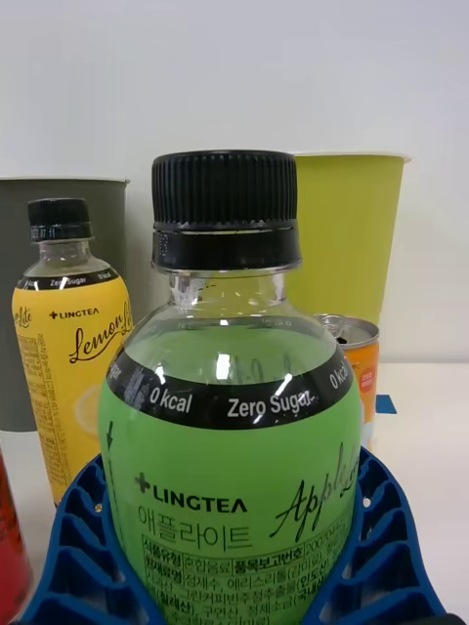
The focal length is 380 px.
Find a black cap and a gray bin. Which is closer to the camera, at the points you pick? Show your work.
Black cap: at (46, 218), depth ≈ 19.6 cm
Gray bin: at (106, 205), depth ≈ 34.2 cm
Comparison: 19.6 < 34.2
Closer to the camera: black cap
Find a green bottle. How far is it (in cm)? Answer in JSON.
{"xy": [230, 445], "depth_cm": 7.5}
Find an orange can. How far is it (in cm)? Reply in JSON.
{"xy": [361, 344], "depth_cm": 18.5}
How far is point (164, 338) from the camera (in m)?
0.088
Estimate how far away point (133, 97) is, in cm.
41.3
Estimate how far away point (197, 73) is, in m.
0.399
